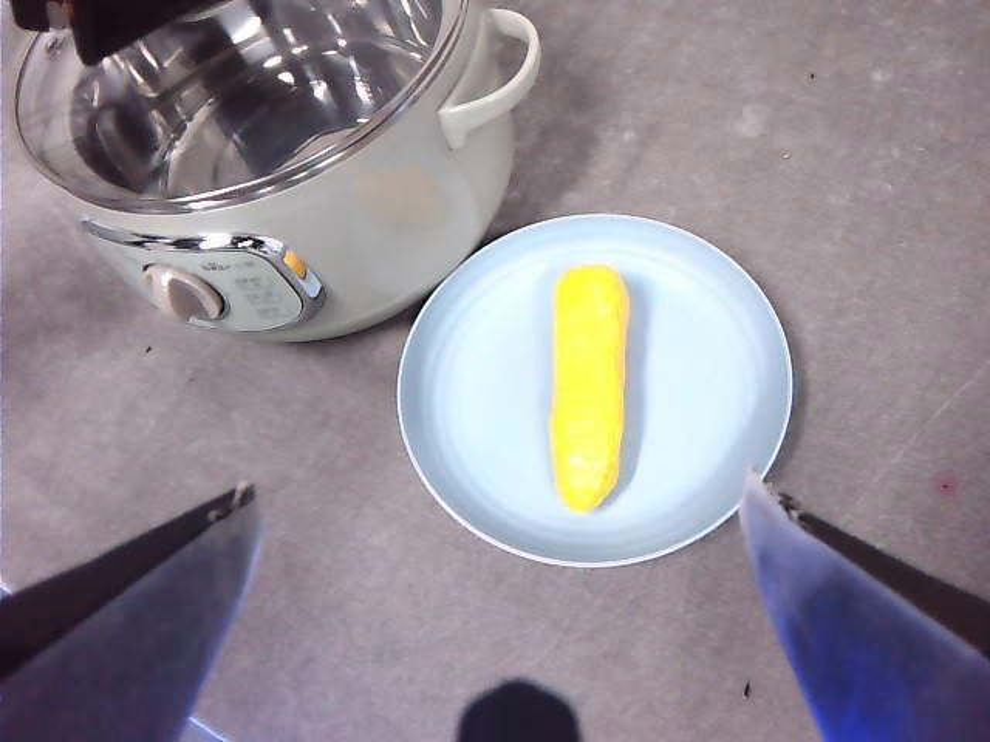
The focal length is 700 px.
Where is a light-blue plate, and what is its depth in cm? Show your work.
Position in the image: (706, 356)
Edge pixels: (398, 391), (791, 391)
Span in the image = 791 - 398 = 393 px
Actual span ≈ 19.9 cm
Distance from the camera = focal length × actual span / span in the image = 700 × 19.9 / 393 = 35.4 cm
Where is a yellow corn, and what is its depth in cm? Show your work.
Position in the image: (593, 297)
Edge pixels: (583, 511), (593, 267)
Span in the image = √((593 - 583)² + (511 - 267)²) = 244 px
Actual span ≈ 12.6 cm
Distance from the camera = focal length × actual span / span in the image = 700 × 12.6 / 244 = 36.1 cm
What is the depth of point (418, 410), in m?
0.374
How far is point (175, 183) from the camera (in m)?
0.415
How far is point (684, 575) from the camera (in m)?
0.328
